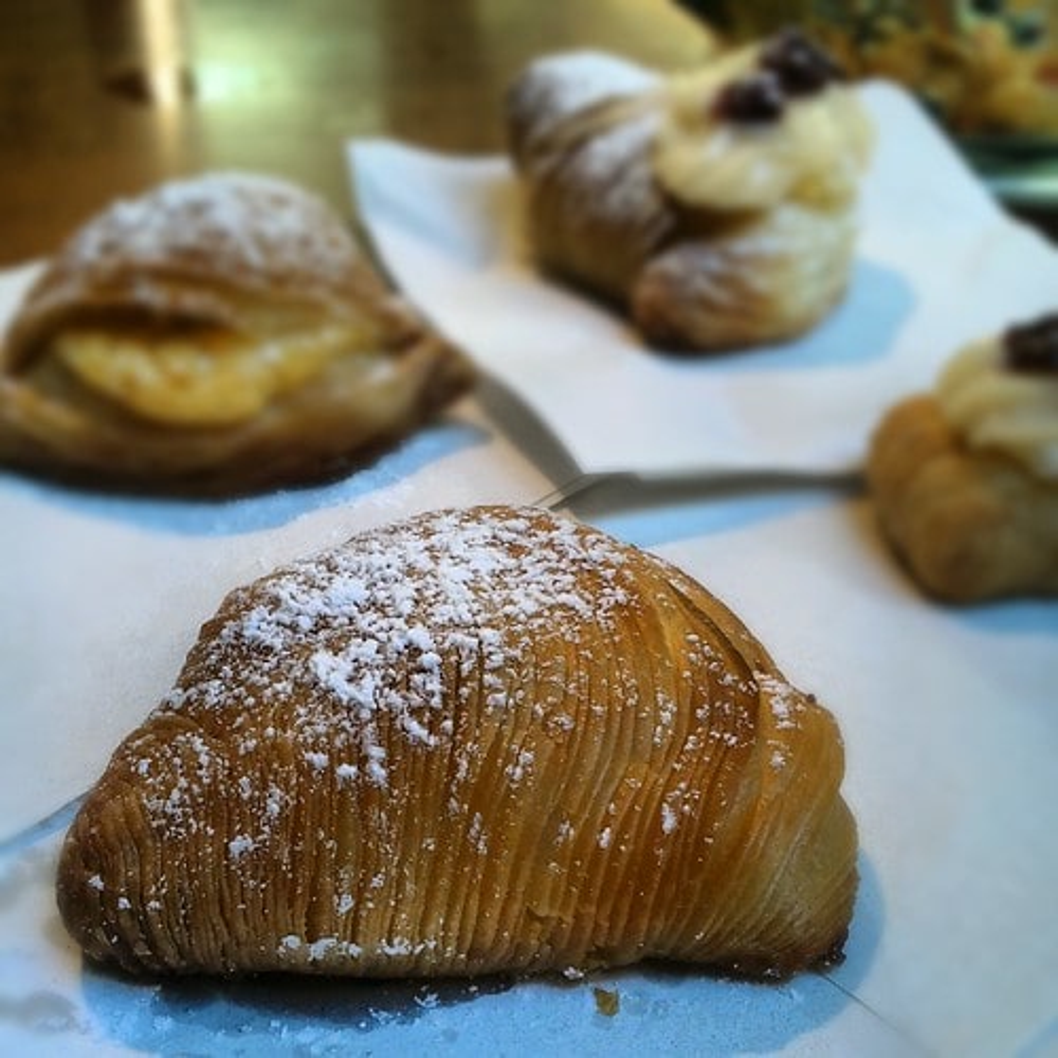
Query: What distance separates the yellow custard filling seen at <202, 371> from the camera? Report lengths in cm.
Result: 43.3 cm.
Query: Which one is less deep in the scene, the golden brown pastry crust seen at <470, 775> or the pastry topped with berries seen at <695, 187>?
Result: The golden brown pastry crust.
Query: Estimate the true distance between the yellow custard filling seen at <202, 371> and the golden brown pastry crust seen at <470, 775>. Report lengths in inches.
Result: 6.8 in.
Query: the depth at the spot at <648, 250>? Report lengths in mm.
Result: 536 mm.
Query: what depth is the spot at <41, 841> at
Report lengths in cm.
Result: 29.3 cm.
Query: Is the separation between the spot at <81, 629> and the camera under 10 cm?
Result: No.
